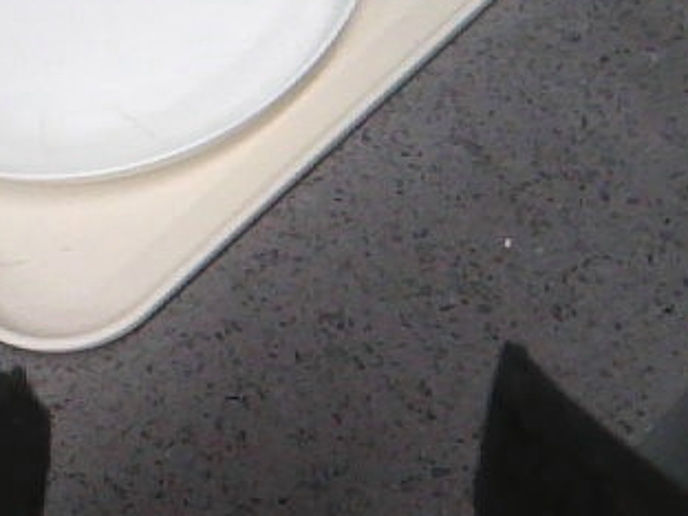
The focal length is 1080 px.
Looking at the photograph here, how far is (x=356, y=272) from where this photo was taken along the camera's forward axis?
293 mm

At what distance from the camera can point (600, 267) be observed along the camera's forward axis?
0.295 m

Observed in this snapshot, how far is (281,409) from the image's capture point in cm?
27.9

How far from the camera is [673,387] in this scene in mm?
283

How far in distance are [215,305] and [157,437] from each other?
0.038m

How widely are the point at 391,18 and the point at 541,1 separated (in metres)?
0.045

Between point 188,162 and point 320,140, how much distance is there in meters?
0.038

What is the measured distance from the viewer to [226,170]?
30.3cm

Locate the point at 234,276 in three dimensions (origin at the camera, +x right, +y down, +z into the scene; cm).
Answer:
(-3.0, 0.5, 29.2)

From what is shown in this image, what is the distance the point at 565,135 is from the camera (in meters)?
0.310

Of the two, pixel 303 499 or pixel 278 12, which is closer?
pixel 303 499

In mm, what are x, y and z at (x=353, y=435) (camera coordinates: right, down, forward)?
(2, 45, 277)

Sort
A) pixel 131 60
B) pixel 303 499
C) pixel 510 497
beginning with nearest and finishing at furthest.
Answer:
pixel 510 497 < pixel 303 499 < pixel 131 60

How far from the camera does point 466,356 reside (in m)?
0.285

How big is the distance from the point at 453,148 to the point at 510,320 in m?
0.052

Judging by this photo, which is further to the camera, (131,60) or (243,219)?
(131,60)

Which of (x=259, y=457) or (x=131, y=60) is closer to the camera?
(x=259, y=457)

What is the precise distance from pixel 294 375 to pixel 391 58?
10.0 cm

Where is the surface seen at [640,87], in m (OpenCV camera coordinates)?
(0.085, -0.049, 0.316)

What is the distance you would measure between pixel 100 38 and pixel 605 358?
0.169 meters

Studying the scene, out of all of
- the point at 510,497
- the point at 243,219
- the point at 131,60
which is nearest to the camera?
the point at 510,497

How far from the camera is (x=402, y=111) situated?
12.29 inches

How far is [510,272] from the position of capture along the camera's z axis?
294 millimetres
